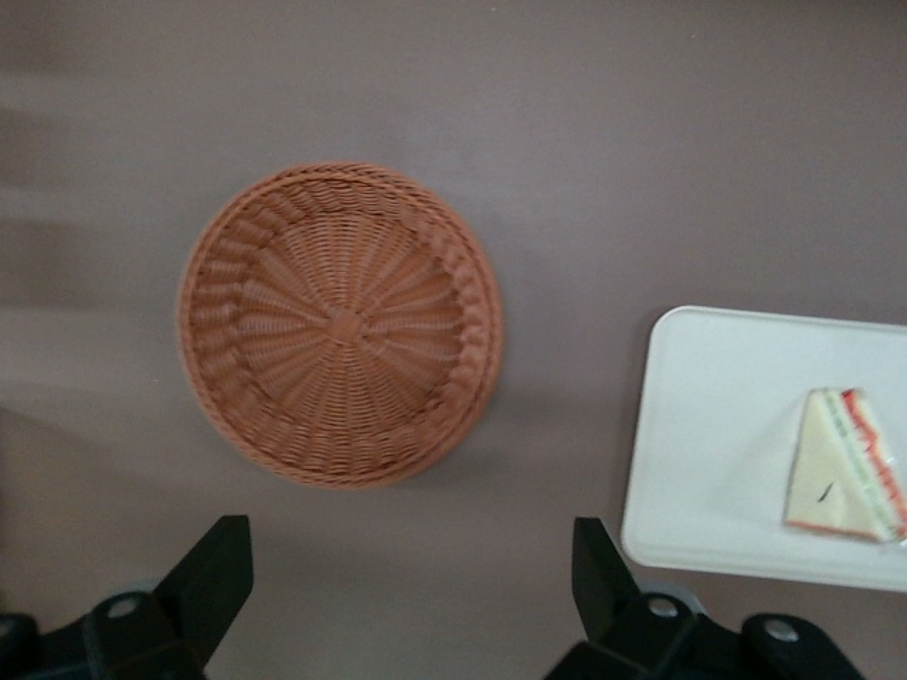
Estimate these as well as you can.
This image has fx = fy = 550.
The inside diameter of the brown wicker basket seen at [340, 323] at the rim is 27 centimeters.
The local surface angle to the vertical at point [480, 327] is 29 degrees.
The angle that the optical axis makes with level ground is 83 degrees.
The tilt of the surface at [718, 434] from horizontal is 0 degrees.
